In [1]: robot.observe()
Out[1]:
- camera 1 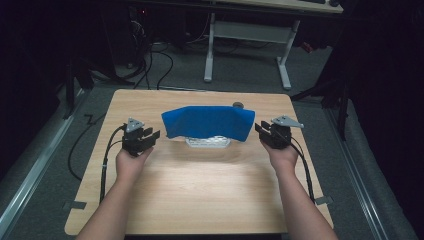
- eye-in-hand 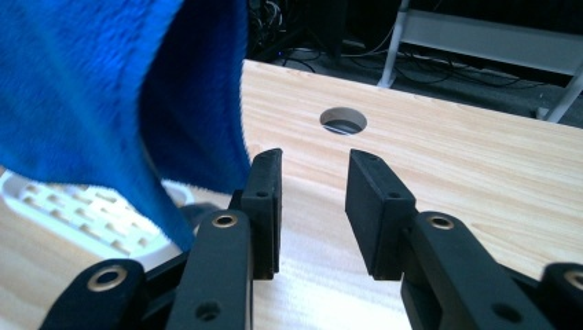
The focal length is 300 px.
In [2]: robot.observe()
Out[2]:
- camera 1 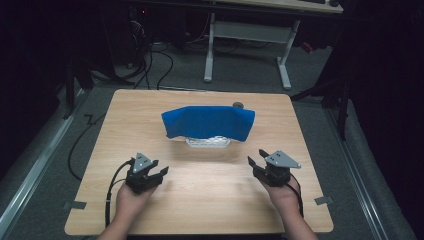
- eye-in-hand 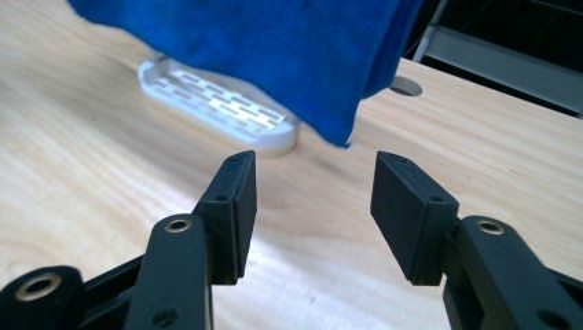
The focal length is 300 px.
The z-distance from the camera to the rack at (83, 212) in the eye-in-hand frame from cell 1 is 22.1 cm.
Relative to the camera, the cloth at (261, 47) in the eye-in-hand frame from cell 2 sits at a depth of 21.4 cm.
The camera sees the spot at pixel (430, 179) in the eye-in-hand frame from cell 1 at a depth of 26.1 cm.
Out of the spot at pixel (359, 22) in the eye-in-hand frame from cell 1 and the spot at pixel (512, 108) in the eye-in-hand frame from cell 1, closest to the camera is the spot at pixel (512, 108) in the eye-in-hand frame from cell 1.
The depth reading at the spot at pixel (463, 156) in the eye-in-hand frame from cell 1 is 28.3 cm.
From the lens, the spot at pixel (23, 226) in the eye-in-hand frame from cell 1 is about 22.8 cm away.
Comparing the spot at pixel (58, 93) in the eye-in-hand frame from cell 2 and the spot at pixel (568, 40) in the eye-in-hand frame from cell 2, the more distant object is the spot at pixel (568, 40) in the eye-in-hand frame from cell 2.
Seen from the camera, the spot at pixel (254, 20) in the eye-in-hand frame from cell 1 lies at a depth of 156.9 cm.
